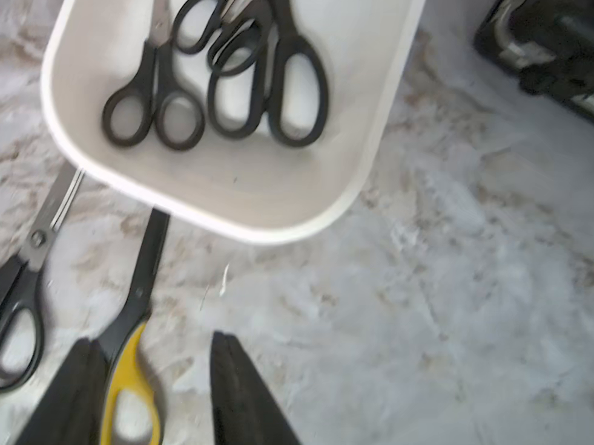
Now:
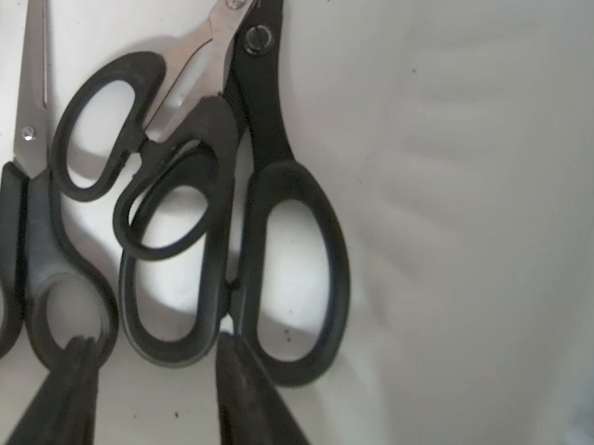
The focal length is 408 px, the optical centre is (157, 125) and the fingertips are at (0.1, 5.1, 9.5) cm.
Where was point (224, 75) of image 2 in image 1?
out of view
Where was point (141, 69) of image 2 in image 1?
out of view
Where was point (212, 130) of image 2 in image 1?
[258, 16]
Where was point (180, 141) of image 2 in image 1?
[240, 22]
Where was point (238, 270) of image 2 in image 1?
[270, 91]
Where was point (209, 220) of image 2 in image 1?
[255, 64]
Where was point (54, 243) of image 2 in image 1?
[170, 81]
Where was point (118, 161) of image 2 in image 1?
[208, 34]
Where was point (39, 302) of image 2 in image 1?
[161, 113]
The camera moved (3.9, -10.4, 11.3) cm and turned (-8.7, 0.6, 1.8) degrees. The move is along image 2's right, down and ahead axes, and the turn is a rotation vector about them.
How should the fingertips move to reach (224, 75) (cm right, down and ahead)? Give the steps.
Match in image 1: out of view, so can't triangulate
Depth by eye: about 13.2 cm
Right of the camera = (x - centre x) * depth / focal length = (224 - 157) * 13.2 / 408 = 2.2 cm
Down from the camera = (y - centre y) * depth / focal length = (75 - 125) * 13.2 / 408 = -1.6 cm
From the fingertips = (right, down, depth) - fingertips = (2.2, -1.6, 13.2) - (0.1, 5.1, 9.5) = (2.1, -6.7, 3.7) cm
Would the fingertips close on that exact spot? no
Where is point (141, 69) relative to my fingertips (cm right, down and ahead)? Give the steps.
Match in image 1: out of view, so can't triangulate
Depth by eye: about 13.5 cm
Right of the camera = (x - centre x) * depth / focal length = (141 - 157) * 13.5 / 408 = -0.5 cm
Down from the camera = (y - centre y) * depth / focal length = (69 - 125) * 13.5 / 408 = -1.9 cm
From the fingertips = (right, down, depth) - fingertips = (-0.5, -1.9, 13.5) - (0.1, 5.1, 9.5) = (-0.6, -7.0, 4.0) cm
Would the fingertips close on that exact spot? no
